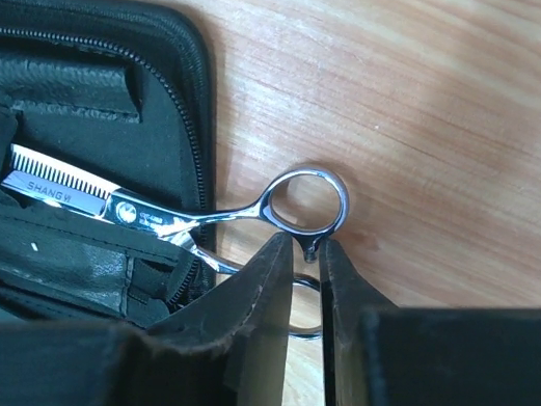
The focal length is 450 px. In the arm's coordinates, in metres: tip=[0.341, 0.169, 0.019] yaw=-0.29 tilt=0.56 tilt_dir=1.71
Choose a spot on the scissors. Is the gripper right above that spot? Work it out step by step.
Scissors: pixel (47, 179)
Where the gripper would land: (306, 242)
Error right in the image ≈ -0.097 m
Error up in the image ≈ 0.018 m
Image right, in the arm's axes = (cos(yaw), sin(yaw)) = (cos(-0.29), sin(-0.29)) = (0.958, -0.286)
Image up, in the arm's axes = (-sin(yaw), cos(yaw)) = (0.286, 0.958)
Move = error right × image right + error up × image up = -0.097 × (0.958, -0.286) + 0.018 × (0.286, 0.958) = (-0.088, 0.045) m
New position = tip + move = (0.341, 0.169) + (-0.088, 0.045) = (0.253, 0.214) m
Length of the move = √((-0.088)² + 0.045²) = 0.099 m
Lined up (within 0.02 m)? 0.099 ≥ 0.02, so no
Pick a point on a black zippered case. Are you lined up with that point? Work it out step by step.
Black zippered case: pixel (65, 74)
Where the gripper would land: (306, 242)
Error right in the image ≈ -0.074 m
Error up in the image ≈ 0.056 m
Image right, in the arm's axes = (cos(yaw), sin(yaw)) = (cos(-0.29), sin(-0.29)) = (0.958, -0.286)
Image up, in the arm's axes = (-sin(yaw), cos(yaw)) = (0.286, 0.958)
Move = error right × image right + error up × image up = -0.074 × (0.958, -0.286) + 0.056 × (0.286, 0.958) = (-0.055, 0.075) m
New position = tip + move = (0.341, 0.169) + (-0.055, 0.075) = (0.286, 0.244) m
Length of the move = √((-0.055)² + 0.075²) = 0.093 m
Lined up (within 0.02 m)? 0.093 ≥ 0.02, so no
